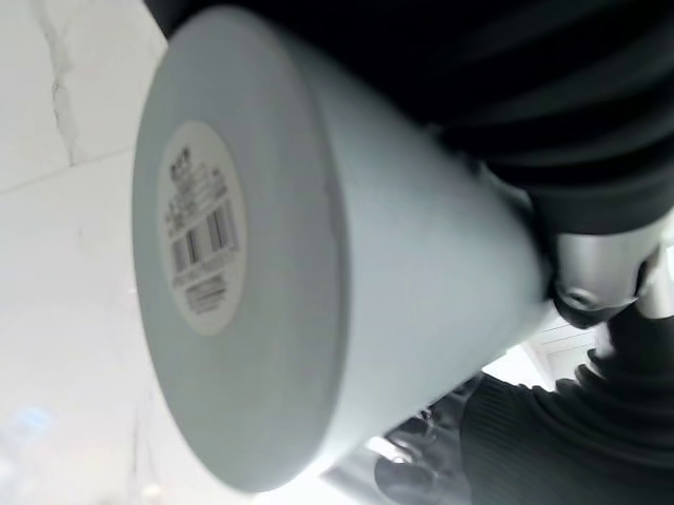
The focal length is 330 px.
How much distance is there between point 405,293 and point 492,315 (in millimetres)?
33

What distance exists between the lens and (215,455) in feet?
0.20

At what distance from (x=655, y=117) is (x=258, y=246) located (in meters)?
0.06

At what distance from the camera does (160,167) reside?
0.218ft

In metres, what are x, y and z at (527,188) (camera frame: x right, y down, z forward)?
(0.037, -0.017, 0.068)

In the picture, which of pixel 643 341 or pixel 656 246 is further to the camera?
pixel 643 341

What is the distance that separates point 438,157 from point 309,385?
0.04m

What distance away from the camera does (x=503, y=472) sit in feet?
0.54

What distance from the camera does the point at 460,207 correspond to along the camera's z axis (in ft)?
0.20

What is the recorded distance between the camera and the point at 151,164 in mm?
69

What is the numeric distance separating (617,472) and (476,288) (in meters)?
0.13

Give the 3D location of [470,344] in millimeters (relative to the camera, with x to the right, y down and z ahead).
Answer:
(26, 15, 70)

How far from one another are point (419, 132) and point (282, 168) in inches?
1.10

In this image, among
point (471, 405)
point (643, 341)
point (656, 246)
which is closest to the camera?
point (656, 246)

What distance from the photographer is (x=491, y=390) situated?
0.18 meters

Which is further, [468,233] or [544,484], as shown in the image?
[544,484]

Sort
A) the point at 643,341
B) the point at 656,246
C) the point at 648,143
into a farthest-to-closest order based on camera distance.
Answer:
the point at 643,341 → the point at 656,246 → the point at 648,143

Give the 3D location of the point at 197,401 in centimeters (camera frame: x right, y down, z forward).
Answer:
(-2.9, 2.5, 6.4)

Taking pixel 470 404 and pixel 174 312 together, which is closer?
pixel 174 312

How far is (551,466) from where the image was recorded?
15.1cm

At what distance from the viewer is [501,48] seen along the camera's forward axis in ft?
0.16

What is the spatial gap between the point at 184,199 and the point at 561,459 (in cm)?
18.2

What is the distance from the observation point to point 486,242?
6.7 centimetres
